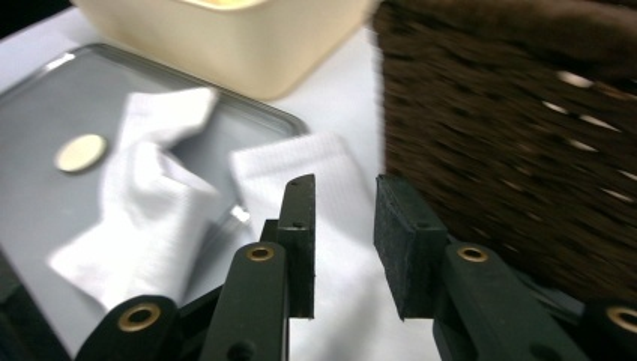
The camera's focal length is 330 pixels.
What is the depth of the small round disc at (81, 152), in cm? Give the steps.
Physical size ~ 3.7 cm
Endpoints: (56, 165), (105, 141)
Size in pixels = sqrt((105 - 56)**2 + (165 - 141)**2) = 55 px
Distance = focal length * physical size / size in pixels = 330 * 3.7 / 55 = 22.2 cm
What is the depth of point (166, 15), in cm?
23.4
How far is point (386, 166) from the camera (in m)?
0.160
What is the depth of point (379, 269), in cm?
16.2
